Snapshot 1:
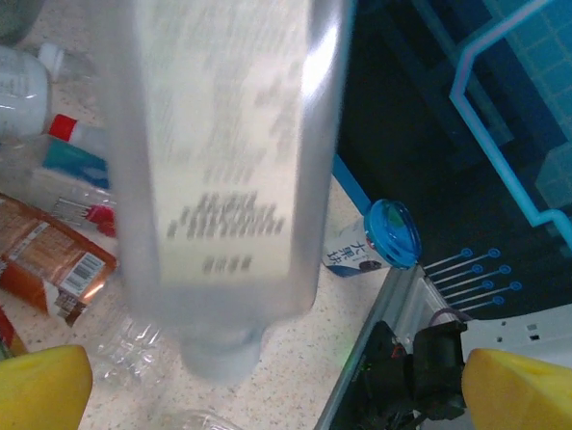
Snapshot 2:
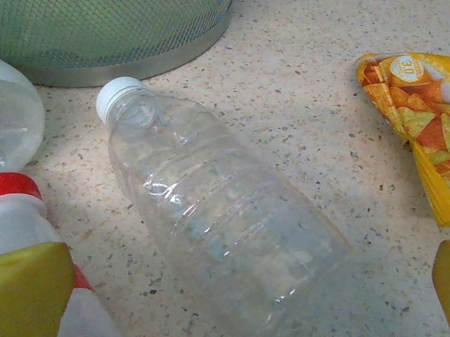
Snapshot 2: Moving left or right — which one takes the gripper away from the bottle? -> right
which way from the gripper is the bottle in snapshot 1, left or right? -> left
